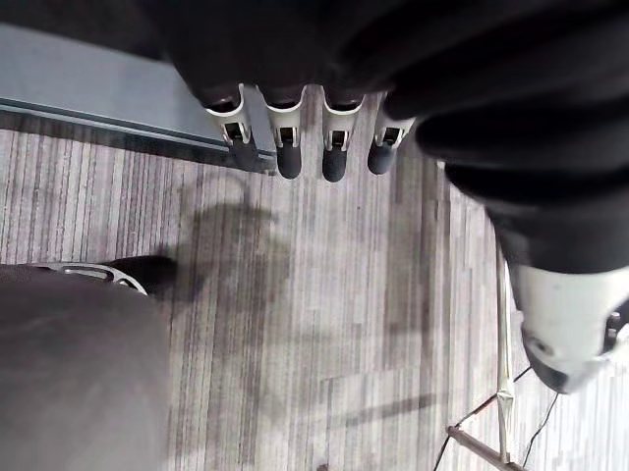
Seen from the camera, the spot at (283, 43) lies at a depth of 6.7 centimetres.
Seen from the camera, the spot at (534, 141) lies at a depth of 6.2 centimetres.
Seen from the camera, the spot at (394, 48) lies at a depth of 6.1 centimetres.
